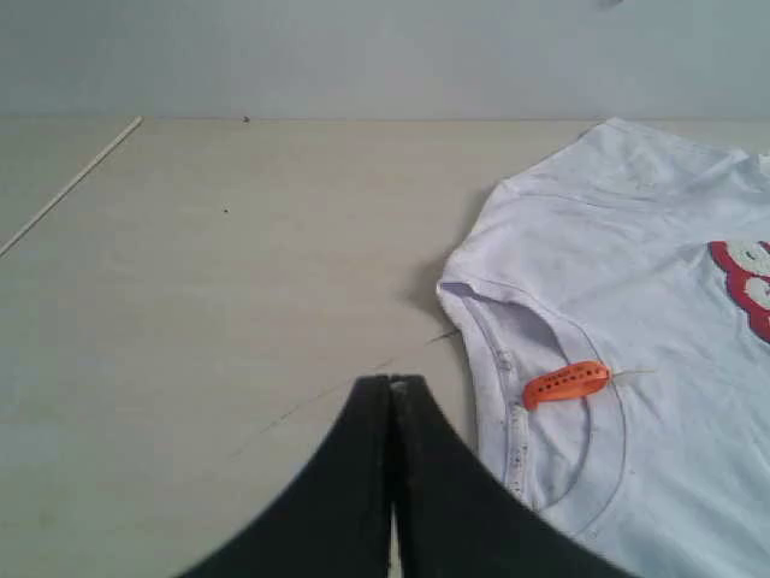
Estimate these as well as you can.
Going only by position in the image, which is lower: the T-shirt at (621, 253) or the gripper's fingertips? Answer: the gripper's fingertips
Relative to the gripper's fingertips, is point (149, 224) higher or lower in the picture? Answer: higher
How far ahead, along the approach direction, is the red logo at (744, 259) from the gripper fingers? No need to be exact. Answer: 30 cm
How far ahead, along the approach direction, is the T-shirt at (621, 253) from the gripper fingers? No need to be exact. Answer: 32 cm
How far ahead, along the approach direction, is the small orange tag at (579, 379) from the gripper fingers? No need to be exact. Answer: 19 cm
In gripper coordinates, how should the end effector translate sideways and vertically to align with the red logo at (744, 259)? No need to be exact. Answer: right by 25 cm, down by 8 cm
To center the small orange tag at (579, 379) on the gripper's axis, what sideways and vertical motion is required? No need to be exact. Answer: right by 11 cm, down by 11 cm
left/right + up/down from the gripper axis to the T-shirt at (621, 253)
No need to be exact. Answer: right by 18 cm, down by 8 cm
